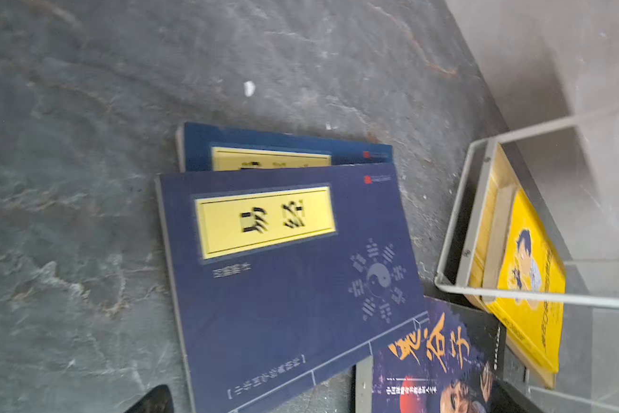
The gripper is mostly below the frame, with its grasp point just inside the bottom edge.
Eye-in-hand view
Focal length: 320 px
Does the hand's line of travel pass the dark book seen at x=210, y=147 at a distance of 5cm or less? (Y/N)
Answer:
N.
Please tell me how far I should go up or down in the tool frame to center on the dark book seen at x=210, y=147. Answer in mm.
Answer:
The gripper's vertical error to the dark book seen at x=210, y=147, expressed in its own frame, is 43mm up.
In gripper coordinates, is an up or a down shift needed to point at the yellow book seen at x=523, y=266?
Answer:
In gripper coordinates, pointing straight at the yellow book seen at x=523, y=266 requires the gripper to move down.
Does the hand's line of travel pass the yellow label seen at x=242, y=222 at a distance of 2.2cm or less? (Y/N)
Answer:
N.
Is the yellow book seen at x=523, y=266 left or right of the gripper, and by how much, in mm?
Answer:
For the yellow book seen at x=523, y=266: 231mm to the right.
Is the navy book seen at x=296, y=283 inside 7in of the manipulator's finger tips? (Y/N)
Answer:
Y.
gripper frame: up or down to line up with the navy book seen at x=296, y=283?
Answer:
In the gripper's frame, the vertical direction toward the navy book seen at x=296, y=283 is down.
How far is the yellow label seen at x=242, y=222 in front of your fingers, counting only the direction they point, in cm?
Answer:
10.5cm more.
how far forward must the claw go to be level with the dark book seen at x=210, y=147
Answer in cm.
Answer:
12.0cm more.
